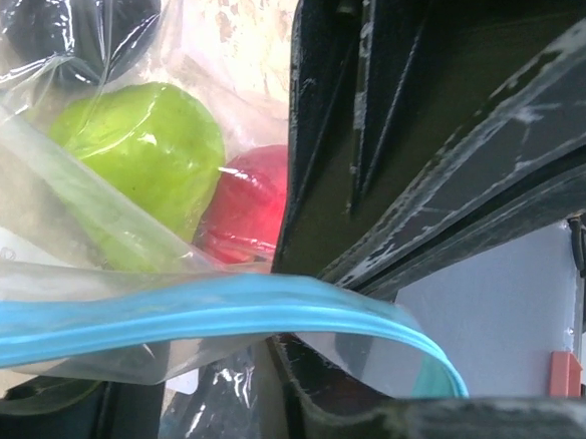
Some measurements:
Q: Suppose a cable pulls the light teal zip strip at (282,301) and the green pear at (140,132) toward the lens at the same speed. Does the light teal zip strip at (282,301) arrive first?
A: yes
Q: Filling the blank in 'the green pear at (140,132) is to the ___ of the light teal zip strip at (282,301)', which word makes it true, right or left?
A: left
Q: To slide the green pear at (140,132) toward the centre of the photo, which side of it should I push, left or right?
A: left
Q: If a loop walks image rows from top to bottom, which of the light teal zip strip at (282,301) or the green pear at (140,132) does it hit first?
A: the green pear
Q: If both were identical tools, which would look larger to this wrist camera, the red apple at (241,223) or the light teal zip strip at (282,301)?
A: the light teal zip strip
